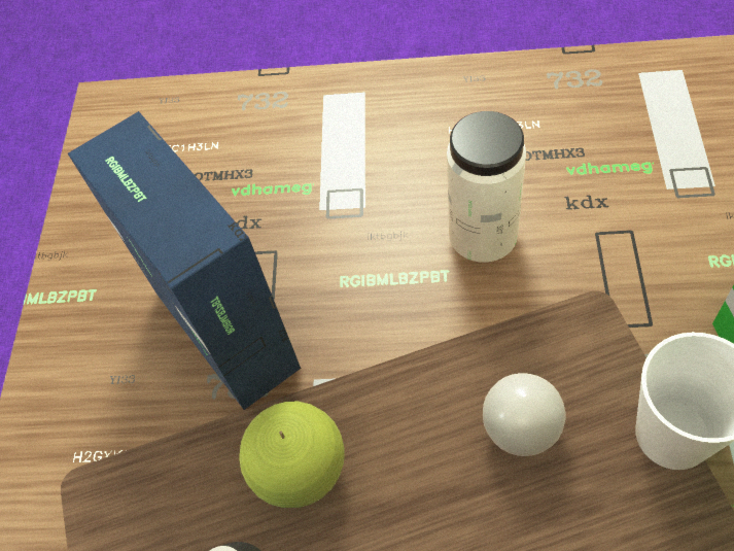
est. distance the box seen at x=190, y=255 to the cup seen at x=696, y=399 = 42 centimeters.
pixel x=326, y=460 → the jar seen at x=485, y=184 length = 26 centimeters.
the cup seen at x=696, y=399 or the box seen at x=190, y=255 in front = The box.
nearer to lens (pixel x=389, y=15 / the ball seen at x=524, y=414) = The ball seen at x=524, y=414.
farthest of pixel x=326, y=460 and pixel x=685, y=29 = Pixel x=685, y=29.
